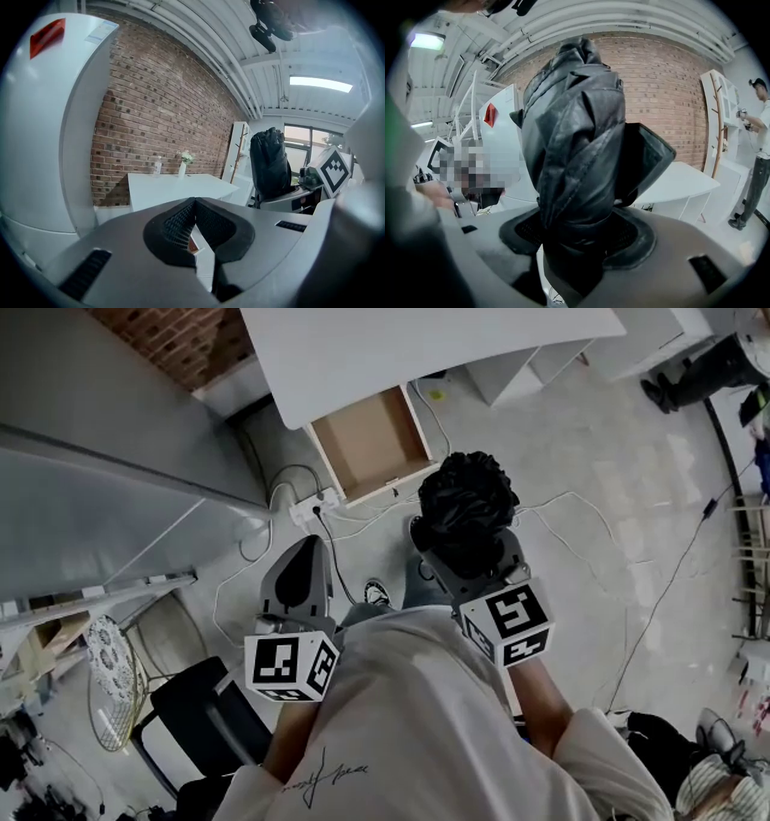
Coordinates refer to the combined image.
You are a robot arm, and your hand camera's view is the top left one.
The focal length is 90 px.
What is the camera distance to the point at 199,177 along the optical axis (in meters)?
1.269

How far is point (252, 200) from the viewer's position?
87.89 inches

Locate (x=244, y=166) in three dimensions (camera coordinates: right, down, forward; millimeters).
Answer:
(1326, 351, 2193)

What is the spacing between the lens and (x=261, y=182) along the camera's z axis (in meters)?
0.154

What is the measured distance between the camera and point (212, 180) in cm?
125.8

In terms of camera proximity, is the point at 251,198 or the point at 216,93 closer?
the point at 216,93

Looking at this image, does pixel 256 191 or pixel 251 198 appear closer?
pixel 256 191

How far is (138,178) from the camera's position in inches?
29.19

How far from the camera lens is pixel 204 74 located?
1.165 m

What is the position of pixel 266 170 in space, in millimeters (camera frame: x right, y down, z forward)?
(138, 34, 143)

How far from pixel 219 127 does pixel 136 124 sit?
136.6 centimetres

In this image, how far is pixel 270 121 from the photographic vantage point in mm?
2278

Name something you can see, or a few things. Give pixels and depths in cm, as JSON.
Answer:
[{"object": "umbrella", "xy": [270, 161], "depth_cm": 13.9}]

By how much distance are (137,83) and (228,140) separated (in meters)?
1.919

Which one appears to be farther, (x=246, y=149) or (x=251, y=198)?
(x=251, y=198)

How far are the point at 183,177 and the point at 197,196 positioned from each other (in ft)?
1.228

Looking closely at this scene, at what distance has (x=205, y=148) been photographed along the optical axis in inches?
58.33

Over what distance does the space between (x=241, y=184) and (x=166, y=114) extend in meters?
1.700
